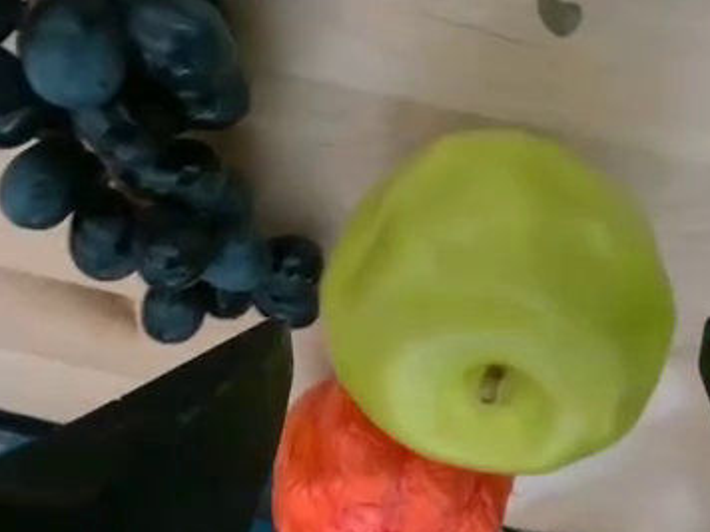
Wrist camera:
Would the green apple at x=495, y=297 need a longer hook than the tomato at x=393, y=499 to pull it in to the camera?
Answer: no
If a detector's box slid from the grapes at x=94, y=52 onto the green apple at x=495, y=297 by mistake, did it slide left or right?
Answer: right
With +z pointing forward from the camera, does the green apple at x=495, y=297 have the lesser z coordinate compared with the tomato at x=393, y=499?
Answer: yes
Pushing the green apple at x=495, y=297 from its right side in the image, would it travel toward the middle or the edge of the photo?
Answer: the middle
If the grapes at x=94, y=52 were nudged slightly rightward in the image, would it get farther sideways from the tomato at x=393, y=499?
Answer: no
